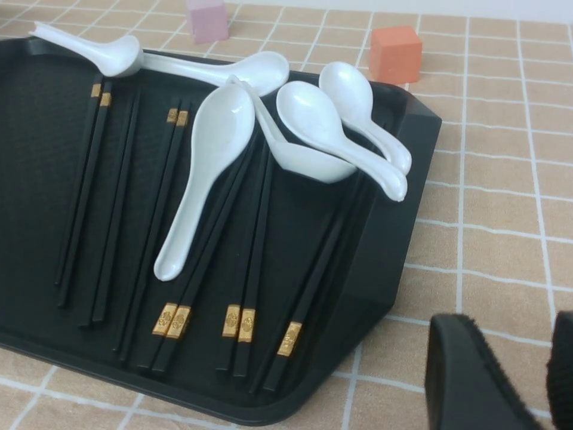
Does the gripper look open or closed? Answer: Its two dark fingertips have a gap between them, so it looks at least partly open.
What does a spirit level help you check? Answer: It shows whether a surface is perfectly horizontal or vertical.
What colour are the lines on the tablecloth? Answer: White
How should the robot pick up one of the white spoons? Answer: Grip it gently by the handle and lift it slowly, so it doesn't knock the other spoons.
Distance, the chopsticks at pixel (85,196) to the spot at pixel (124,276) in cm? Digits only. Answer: 8.4
